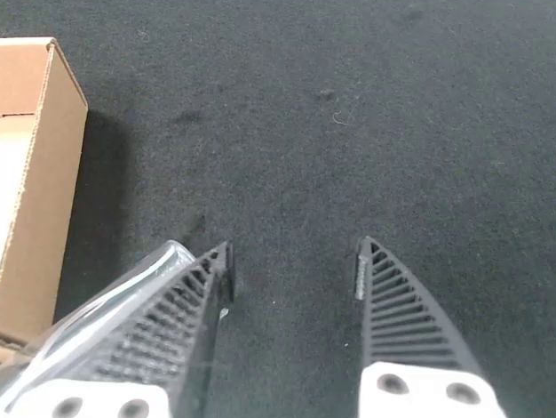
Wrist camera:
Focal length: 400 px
- distance camera to pixel (476, 68): 0.271 meters
- distance camera to pixel (539, 100): 0.258 meters
- distance camera to pixel (207, 85): 0.261 meters
- distance camera to pixel (504, 24): 0.292 meters
- distance camera to pixel (329, 298): 0.196 meters
- distance camera to pixel (286, 46): 0.280 meters
- depth at pixel (307, 131): 0.245 meters
